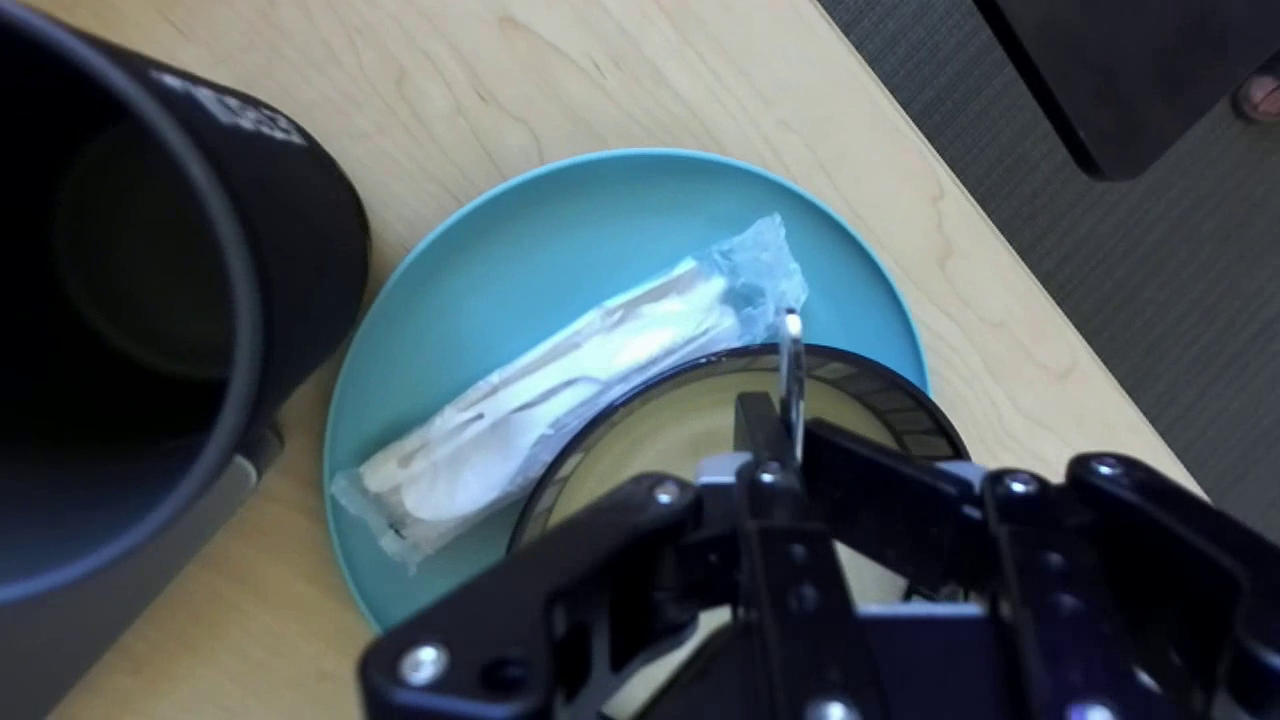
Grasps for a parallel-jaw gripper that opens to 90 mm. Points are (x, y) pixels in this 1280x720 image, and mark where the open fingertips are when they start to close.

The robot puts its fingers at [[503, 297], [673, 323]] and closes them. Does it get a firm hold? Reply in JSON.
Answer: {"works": false, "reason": "finger_hits_object"}

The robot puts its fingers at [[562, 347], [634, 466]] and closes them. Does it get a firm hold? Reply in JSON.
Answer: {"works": true}

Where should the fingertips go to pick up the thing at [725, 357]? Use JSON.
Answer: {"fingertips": [[573, 359], [636, 445]]}

